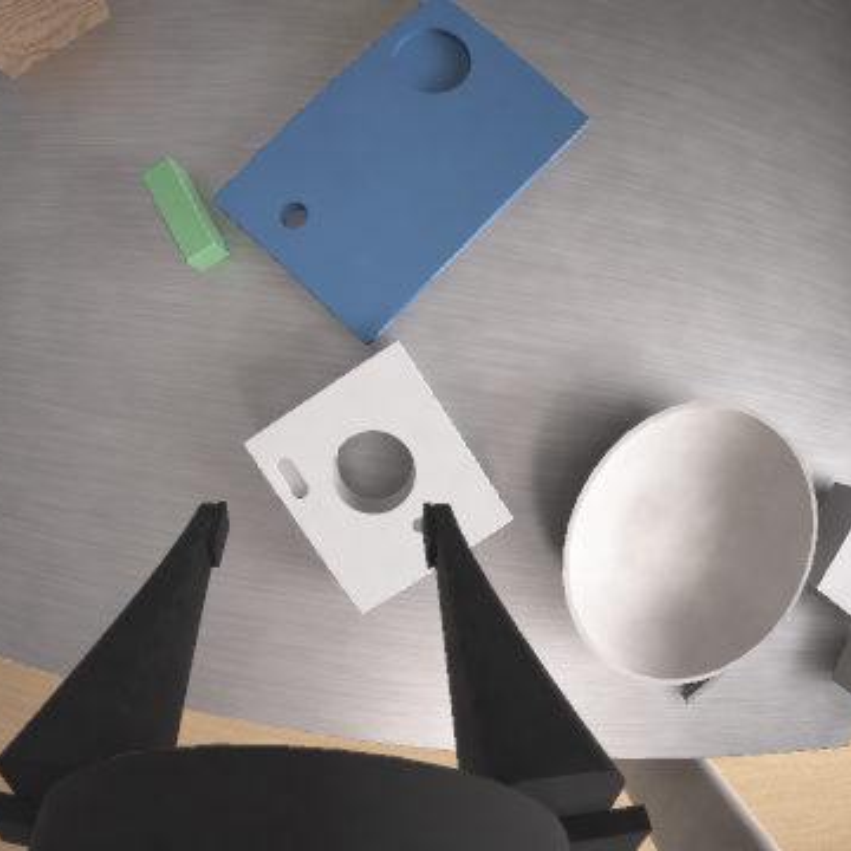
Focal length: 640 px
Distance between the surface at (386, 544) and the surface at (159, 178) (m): 0.20
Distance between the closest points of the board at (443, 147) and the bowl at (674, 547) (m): 0.11
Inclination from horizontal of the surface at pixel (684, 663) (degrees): 62
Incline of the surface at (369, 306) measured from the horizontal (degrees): 0
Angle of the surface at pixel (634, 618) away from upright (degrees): 52
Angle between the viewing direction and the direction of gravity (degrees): 6
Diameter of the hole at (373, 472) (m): 0.04
